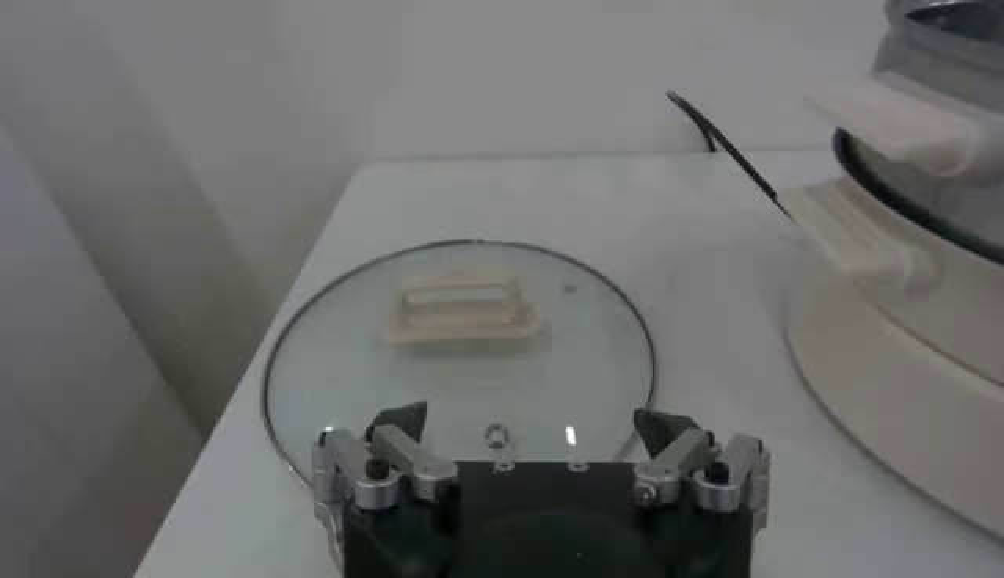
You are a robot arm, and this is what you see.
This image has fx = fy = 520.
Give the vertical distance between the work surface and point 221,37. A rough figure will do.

Around 15 cm.

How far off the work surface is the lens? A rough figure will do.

Around 27 cm.

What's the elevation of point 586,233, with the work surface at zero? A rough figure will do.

Around 0 cm.

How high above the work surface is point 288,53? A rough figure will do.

Around 13 cm.

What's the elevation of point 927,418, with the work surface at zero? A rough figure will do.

Around 6 cm.

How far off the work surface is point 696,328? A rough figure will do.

Around 0 cm.

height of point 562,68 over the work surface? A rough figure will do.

Around 10 cm.

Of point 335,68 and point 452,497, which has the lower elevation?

Point 335,68.

